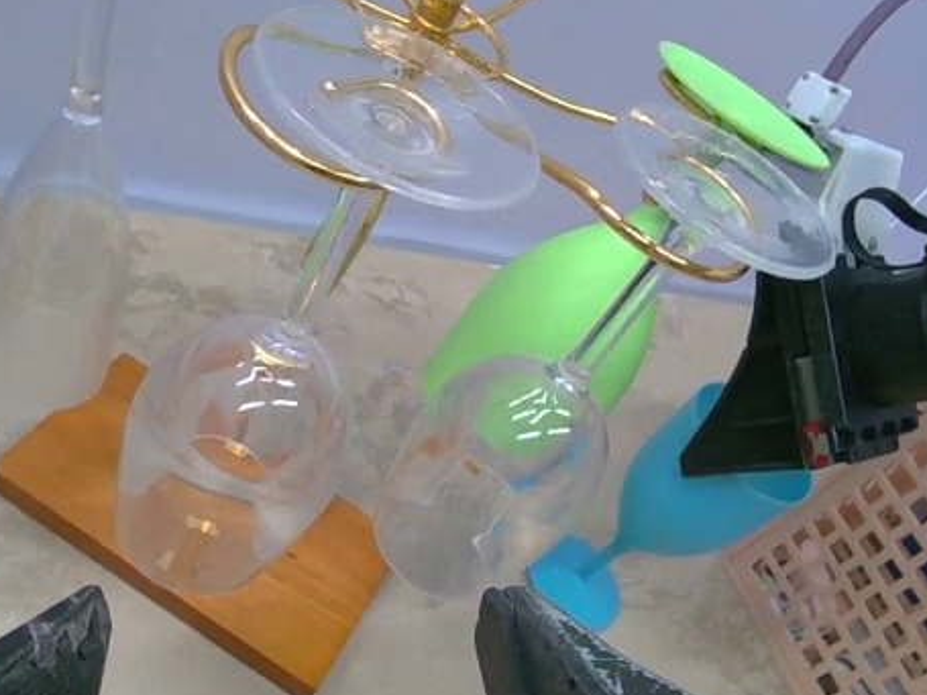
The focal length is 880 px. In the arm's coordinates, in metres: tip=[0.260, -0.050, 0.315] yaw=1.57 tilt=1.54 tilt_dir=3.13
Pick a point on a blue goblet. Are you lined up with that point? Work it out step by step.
Blue goblet: at (685, 518)
Spot straight below the gripper: below the picture
Gap right in the picture ≈ 0.269 m
Gap up in the picture ≈ 0.212 m
Picture right, in the arm's axes = (cos(yaw), sin(yaw)) = (cos(1.57), sin(1.57)) = (0.001, 1.000)
Picture up, in the arm's axes = (-sin(yaw), cos(yaw)) = (-1.000, 0.001)
Move = gap right × picture right + gap up × picture up = 0.269 × (0.001, 1.000) + 0.212 × (-1.000, 0.001) = (-0.212, 0.269) m
New position = tip + move = (0.260, -0.050) + (-0.212, 0.269) = (0.048, 0.219) m
Length of the move = √((-0.212)² + 0.269²) = 0.342 m
Lined up (within 0.02 m)? 0.342 ≥ 0.02, so no
